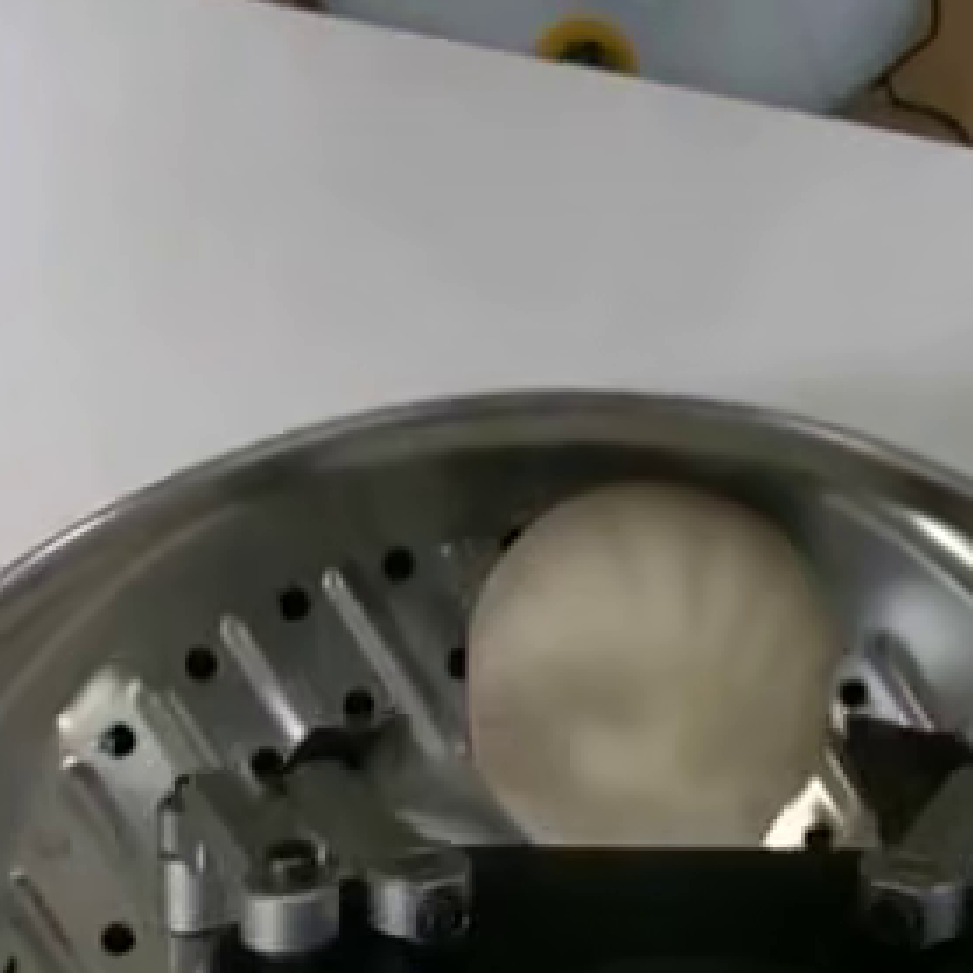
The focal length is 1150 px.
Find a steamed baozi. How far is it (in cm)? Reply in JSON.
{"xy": [635, 649], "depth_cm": 20.4}
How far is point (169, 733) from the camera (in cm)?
24.0
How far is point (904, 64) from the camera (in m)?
1.142
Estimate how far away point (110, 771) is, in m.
0.236
